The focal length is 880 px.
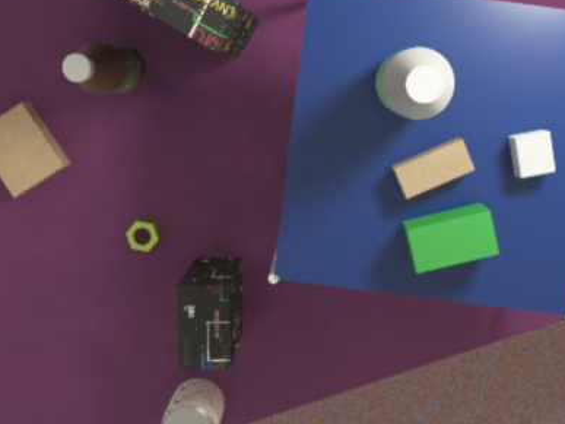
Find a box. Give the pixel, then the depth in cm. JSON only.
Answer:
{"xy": [209, 313], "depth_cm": 107.0}

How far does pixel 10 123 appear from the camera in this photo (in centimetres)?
118.3

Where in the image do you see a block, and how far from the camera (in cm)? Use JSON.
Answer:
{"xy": [532, 154], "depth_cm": 86.2}

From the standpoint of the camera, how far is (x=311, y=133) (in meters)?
0.90

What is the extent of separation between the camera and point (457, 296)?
0.92 meters

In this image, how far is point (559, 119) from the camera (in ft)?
2.91

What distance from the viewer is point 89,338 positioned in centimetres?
125.9

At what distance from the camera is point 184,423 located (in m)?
1.16

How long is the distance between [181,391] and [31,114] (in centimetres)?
42.2

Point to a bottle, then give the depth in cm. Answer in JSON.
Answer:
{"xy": [415, 84], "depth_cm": 72.9}

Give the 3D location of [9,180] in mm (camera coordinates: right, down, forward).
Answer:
(-363, -41, 1195)

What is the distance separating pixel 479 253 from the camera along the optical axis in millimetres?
858

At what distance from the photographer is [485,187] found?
0.90 m

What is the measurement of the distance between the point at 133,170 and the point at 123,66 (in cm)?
19.5

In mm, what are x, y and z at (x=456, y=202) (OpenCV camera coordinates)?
(180, -10, 905)
